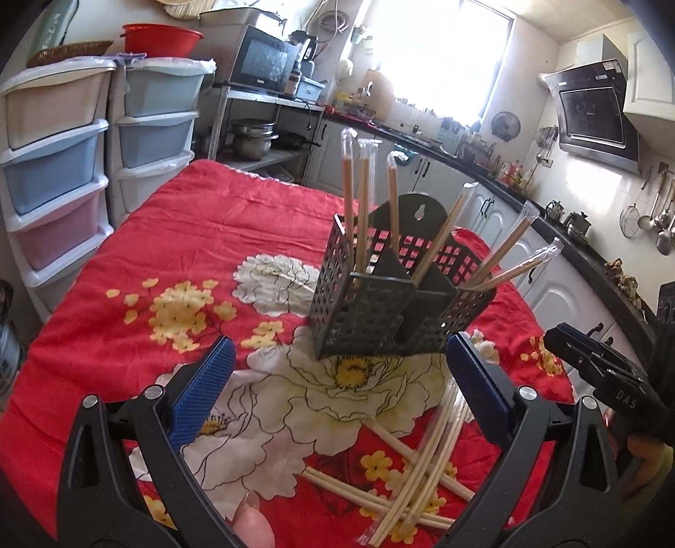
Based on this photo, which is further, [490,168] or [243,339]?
[490,168]

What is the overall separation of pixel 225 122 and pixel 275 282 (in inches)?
52.43

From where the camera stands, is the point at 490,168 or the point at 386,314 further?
the point at 490,168

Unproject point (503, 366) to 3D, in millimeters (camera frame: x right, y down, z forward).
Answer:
(237, 139, 298)

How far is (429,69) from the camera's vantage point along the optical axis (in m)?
1.794

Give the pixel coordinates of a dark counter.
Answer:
[589, 265]

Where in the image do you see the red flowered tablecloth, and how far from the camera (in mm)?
(169, 236), 304 mm

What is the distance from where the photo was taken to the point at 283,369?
21.1 cm

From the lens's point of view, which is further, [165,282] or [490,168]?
[490,168]

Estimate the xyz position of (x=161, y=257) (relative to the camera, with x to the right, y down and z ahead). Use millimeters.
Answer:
(-216, -14, 269)

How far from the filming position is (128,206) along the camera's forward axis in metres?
0.612

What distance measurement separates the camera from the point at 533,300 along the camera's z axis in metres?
0.712

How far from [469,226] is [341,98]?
5.117ft

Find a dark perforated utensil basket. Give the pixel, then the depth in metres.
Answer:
(379, 312), 0.220 metres

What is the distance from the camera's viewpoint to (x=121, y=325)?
0.185 m

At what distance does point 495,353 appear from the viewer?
30.5 centimetres

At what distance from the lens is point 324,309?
23.7cm

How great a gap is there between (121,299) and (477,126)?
103.20 inches

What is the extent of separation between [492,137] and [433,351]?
2.430 meters

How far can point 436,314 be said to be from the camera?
0.241 metres
